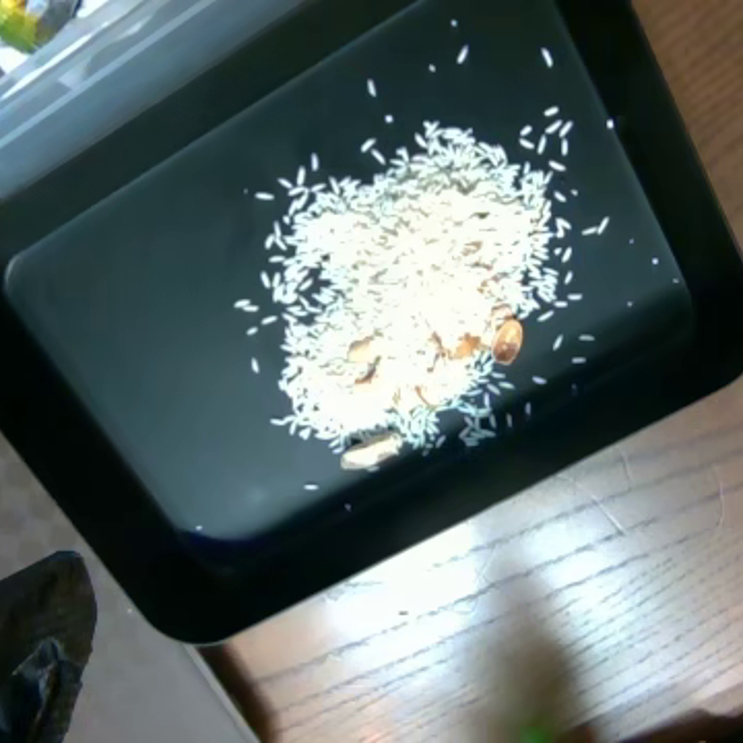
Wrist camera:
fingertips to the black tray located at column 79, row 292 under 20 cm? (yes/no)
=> No.
